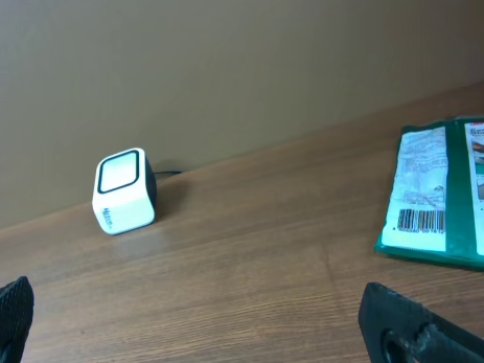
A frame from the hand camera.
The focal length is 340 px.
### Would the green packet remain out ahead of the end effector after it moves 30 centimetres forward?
no

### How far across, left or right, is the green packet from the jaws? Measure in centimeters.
24 centimetres right

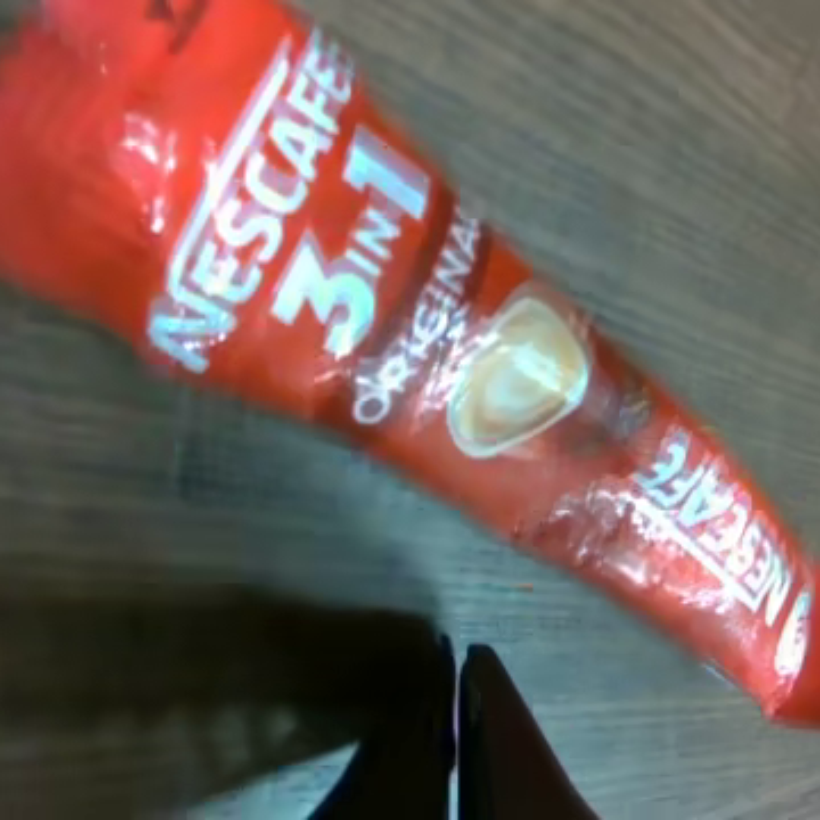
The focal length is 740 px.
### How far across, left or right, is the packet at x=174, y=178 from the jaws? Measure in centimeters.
2 centimetres left

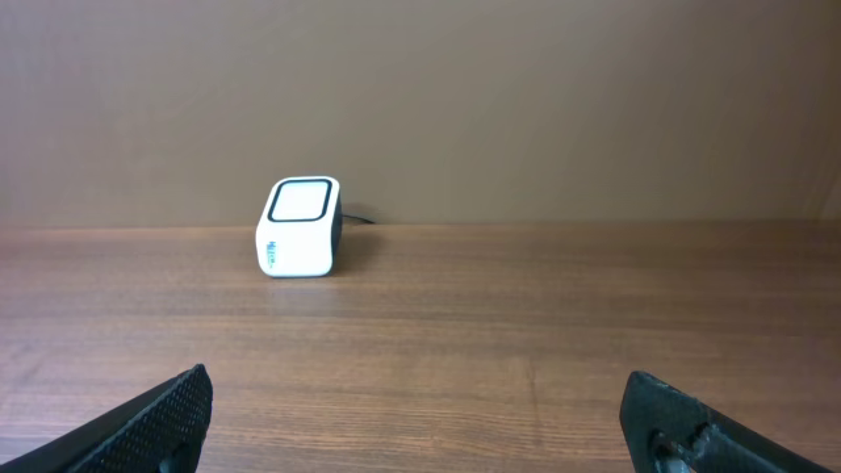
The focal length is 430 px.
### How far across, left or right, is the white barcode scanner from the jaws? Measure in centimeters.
14 centimetres left

